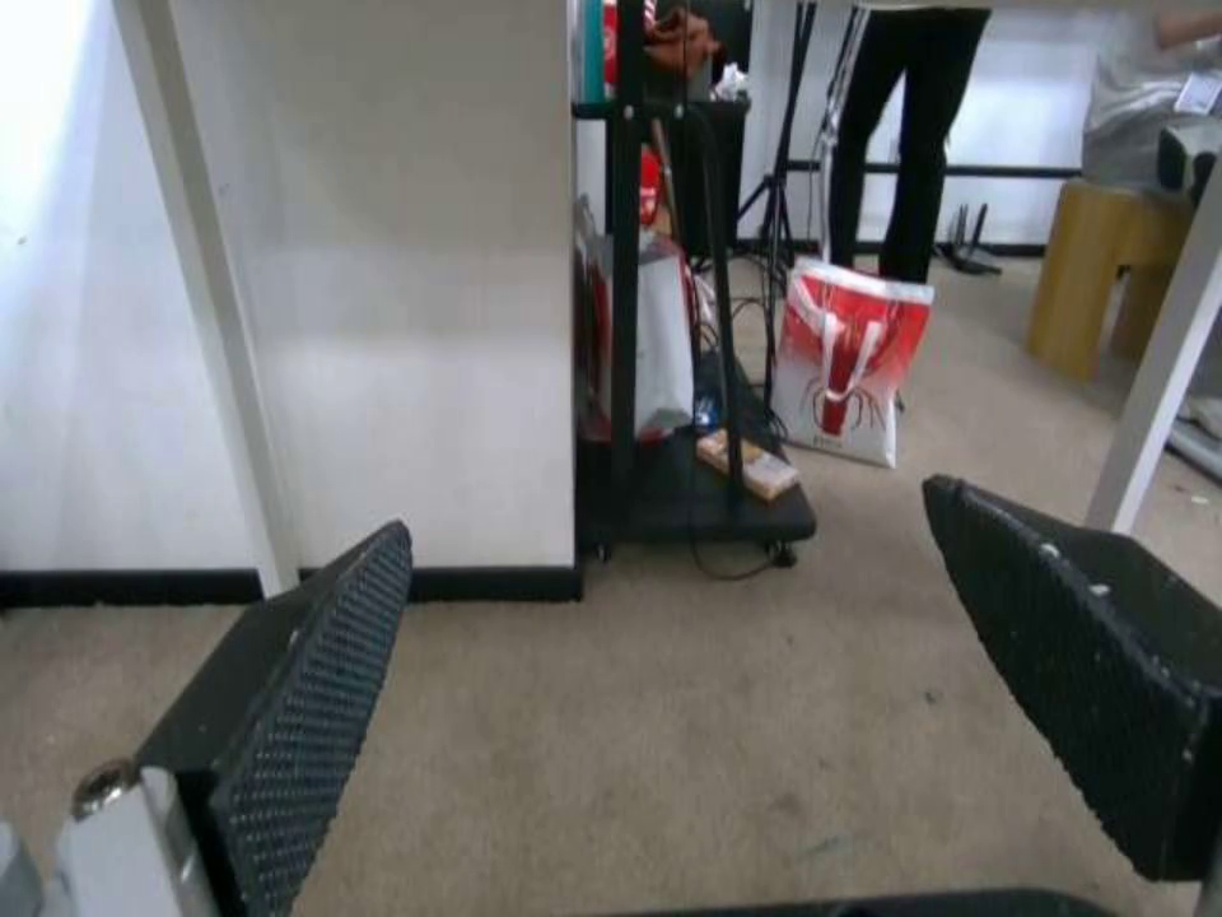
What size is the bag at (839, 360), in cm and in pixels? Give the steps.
Actual size ≈ 26.0 cm
Opposite edges: (780, 347), (905, 376)
Size in the image = sqrt((905 - 780)^2 + (376 - 347)^2) = 128 px
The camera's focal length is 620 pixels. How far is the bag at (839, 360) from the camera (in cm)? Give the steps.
Distance = focal length * actual size / size in the image = 620 * 26.0 / 128 = 125.9 cm
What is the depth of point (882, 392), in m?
1.308
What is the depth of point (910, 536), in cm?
118.4
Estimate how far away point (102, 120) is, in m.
0.735
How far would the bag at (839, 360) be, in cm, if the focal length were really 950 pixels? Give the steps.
Distance = focal length * actual size / size in the image = 950 * 26.0 / 128 = 193.0 cm
